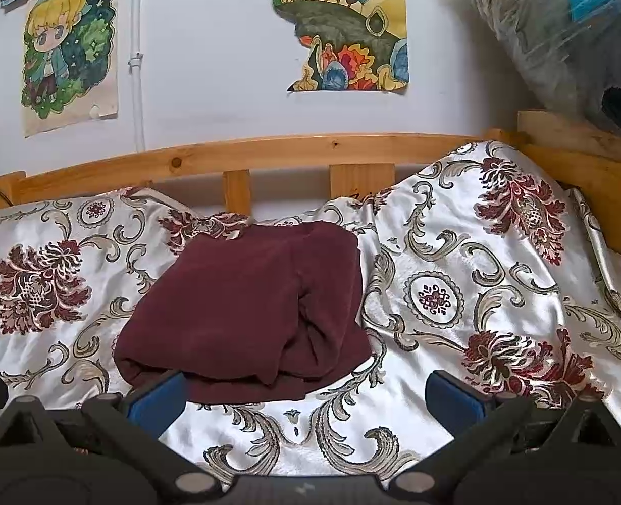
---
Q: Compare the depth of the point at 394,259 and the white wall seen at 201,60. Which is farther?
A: The white wall seen at 201,60 is the more distant one.
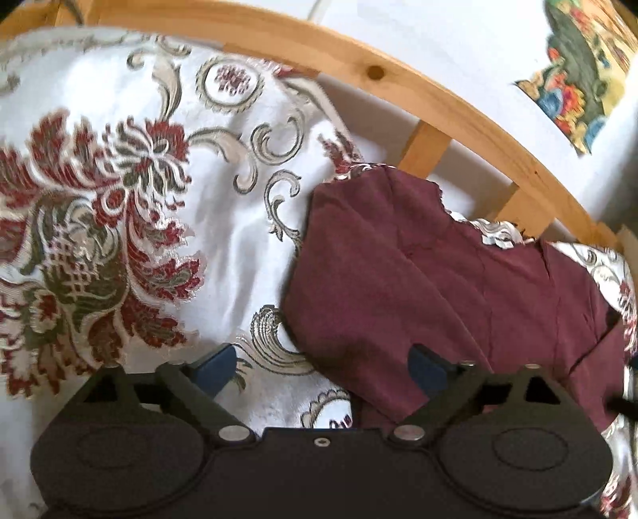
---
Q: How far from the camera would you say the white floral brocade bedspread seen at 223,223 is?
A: The white floral brocade bedspread seen at 223,223 sits about 20.2 centimetres away.
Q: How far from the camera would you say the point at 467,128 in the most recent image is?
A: That's 31.5 centimetres.
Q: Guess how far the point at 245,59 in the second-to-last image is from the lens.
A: The camera is 63.9 centimetres from the point at 245,59 in the second-to-last image.
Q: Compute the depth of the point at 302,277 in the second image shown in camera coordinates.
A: Somewhere near 20.5 centimetres.
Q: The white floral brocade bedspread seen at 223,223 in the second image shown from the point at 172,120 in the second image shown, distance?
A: 8.9 centimetres or so.
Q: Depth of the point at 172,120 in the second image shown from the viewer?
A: 17.6 centimetres from the camera.
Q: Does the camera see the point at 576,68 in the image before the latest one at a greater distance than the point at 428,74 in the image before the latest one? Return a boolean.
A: false
